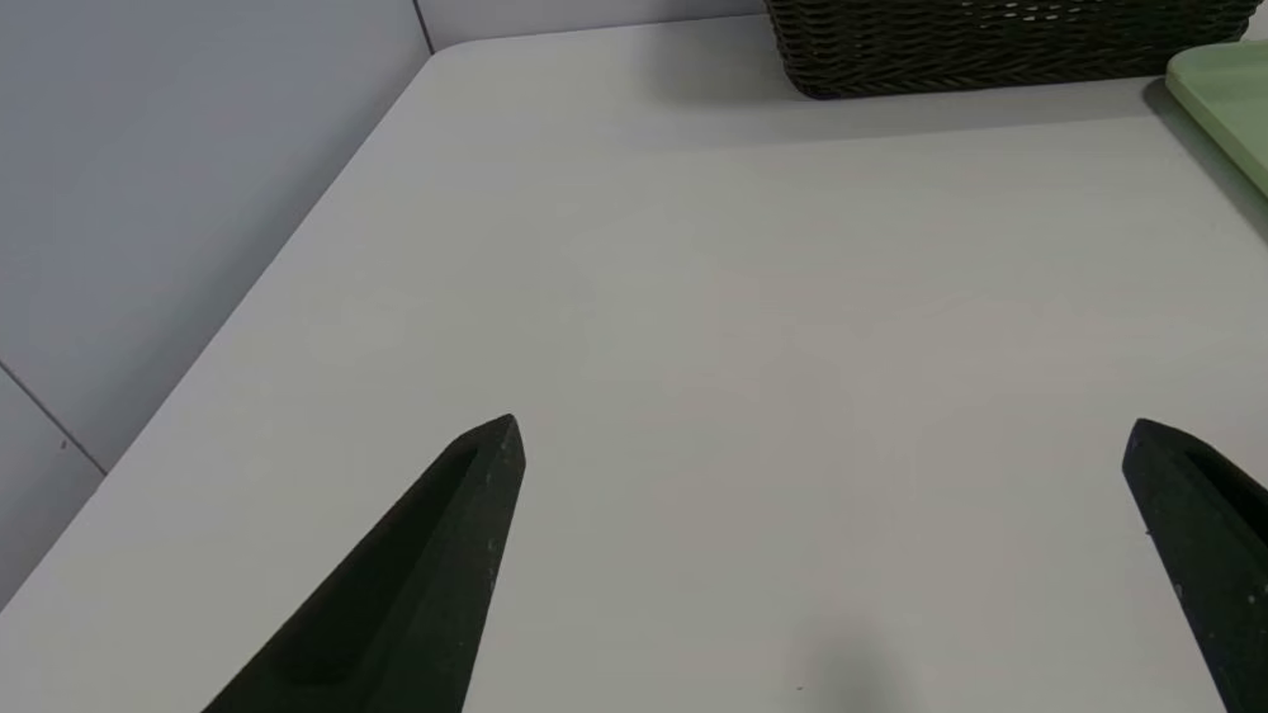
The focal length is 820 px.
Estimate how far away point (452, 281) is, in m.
0.348
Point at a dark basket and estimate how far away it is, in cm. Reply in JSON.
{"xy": [864, 46], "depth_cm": 41.9}
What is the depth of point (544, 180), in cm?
40.9
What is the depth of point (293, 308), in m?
0.344
